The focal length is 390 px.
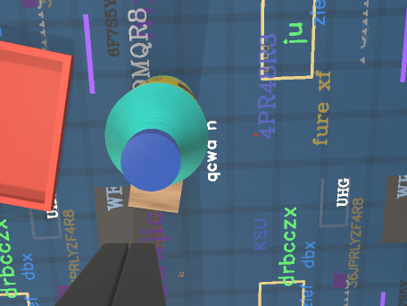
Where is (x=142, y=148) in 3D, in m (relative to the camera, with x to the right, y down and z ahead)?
(-0.030, -0.002, 0.192)

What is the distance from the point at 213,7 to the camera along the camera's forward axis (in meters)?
0.386

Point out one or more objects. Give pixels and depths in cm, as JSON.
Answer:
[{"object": "bottle", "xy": [155, 147], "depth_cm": 19.2}, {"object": "tray", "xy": [3, 105], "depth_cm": 39.0}]

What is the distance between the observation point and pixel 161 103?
233mm

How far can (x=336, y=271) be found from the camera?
46.3 centimetres

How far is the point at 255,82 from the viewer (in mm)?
406

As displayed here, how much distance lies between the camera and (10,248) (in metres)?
0.429

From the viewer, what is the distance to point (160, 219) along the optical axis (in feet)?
1.423

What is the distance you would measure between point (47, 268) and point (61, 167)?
0.120m

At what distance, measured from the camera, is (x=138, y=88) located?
249 millimetres

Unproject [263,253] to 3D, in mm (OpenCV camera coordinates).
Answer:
(68, 115, 452)

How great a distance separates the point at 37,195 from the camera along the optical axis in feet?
1.359
